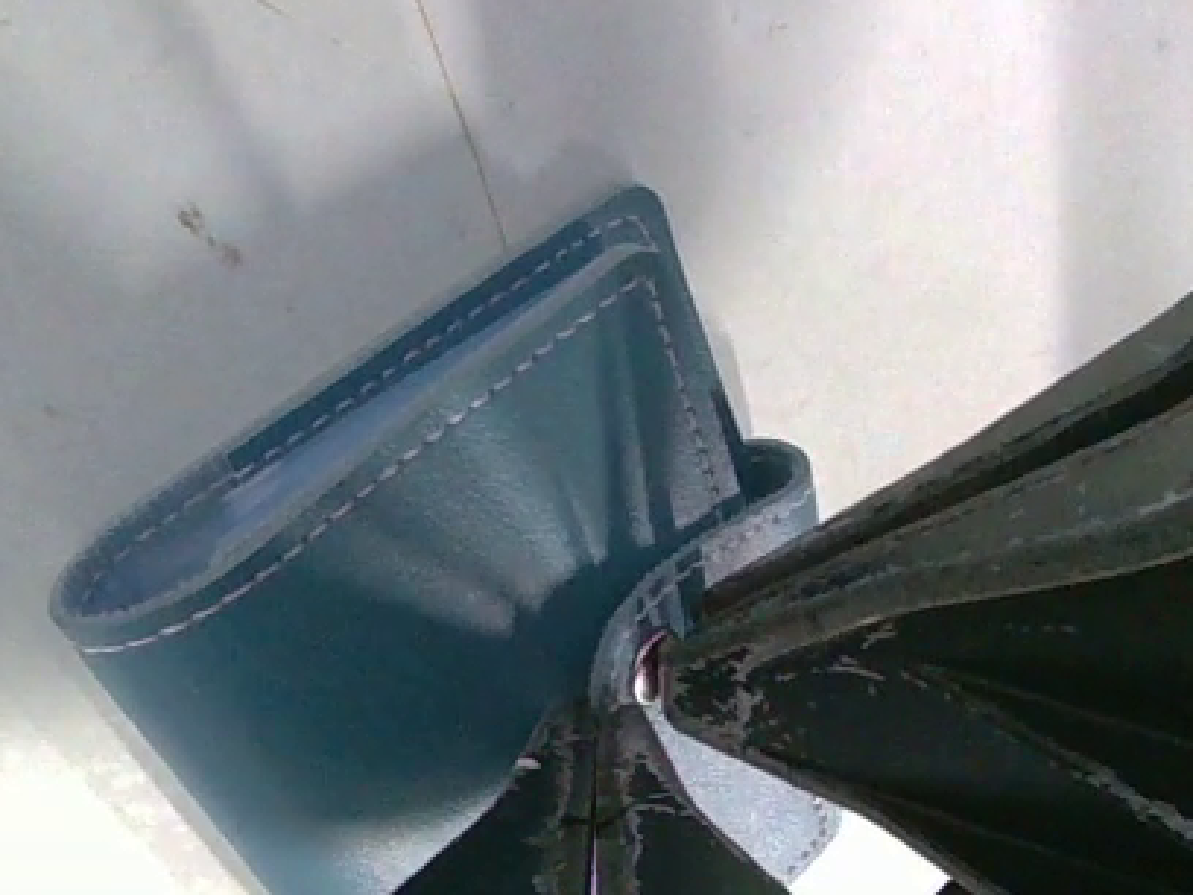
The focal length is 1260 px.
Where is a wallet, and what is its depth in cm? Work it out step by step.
Pixel: (407, 571)
Opposite edges: (166, 767), (722, 383)
Span in the image = √((722 − 166)² + (767 − 383)²) = 676 px
Physical span ≈ 7.3 cm
Depth = focal length × physical span ÷ span in the image = 1260 × 7.3 ÷ 676 = 13.6 cm
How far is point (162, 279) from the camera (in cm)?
11.8
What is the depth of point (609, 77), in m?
0.140
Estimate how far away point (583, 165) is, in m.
0.142
